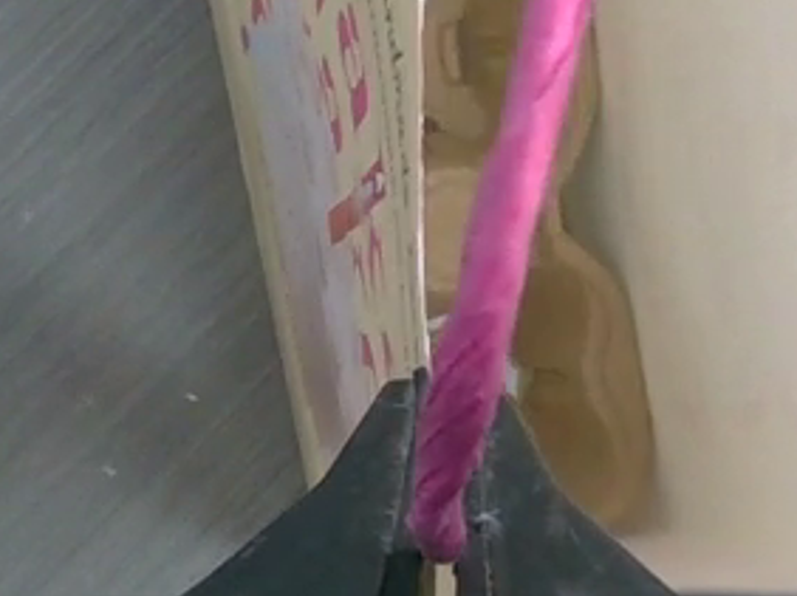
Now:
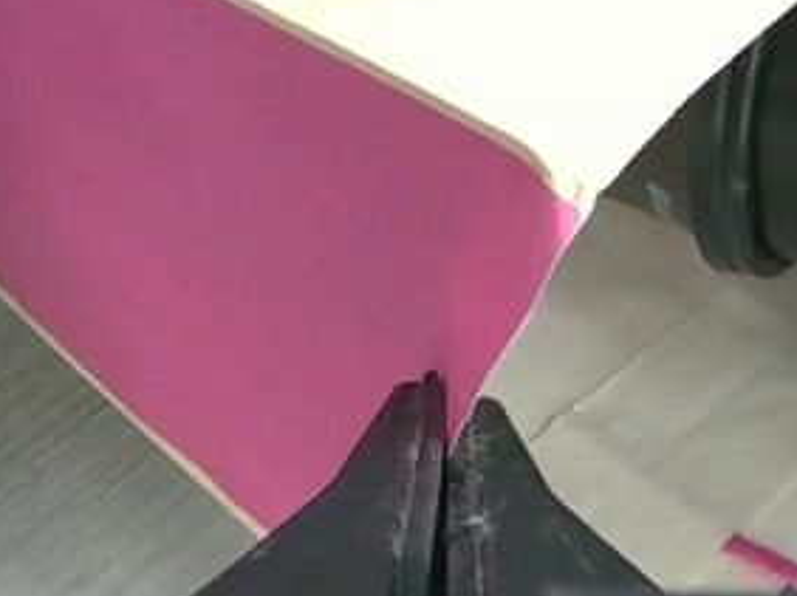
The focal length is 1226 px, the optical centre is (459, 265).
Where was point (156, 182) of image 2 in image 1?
out of view
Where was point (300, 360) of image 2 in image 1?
out of view
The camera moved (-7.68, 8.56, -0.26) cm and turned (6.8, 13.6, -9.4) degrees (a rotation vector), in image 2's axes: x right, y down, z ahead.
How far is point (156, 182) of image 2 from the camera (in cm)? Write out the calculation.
In image 1: out of view, so can't triangulate
Depth by eye ≈ 17.0 cm
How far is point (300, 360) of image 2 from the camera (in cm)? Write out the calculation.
In image 1: out of view, so can't triangulate
Depth by eye ≈ 16.3 cm
